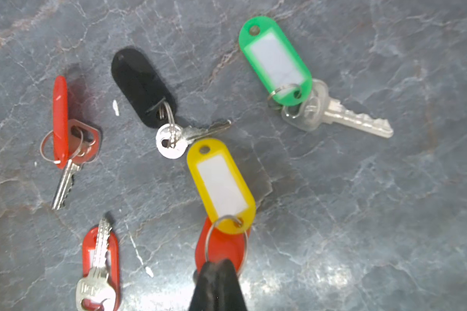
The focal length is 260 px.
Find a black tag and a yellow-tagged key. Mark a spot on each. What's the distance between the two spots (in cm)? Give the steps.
Black tag: at (138, 81), depth ≈ 14.4 cm
Yellow-tagged key: at (225, 192), depth ≈ 12.1 cm
Offset across the image ≈ 7.1 cm
Depth offset = 14.4 − 12.1 = 2.3 cm
Straight-line distance = √(offset across the image² + depth offset²) = √(7.1² + 2.3²) = 7.5 cm
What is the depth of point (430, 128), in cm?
12.3
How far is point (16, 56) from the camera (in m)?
0.16
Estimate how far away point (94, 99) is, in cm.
15.3
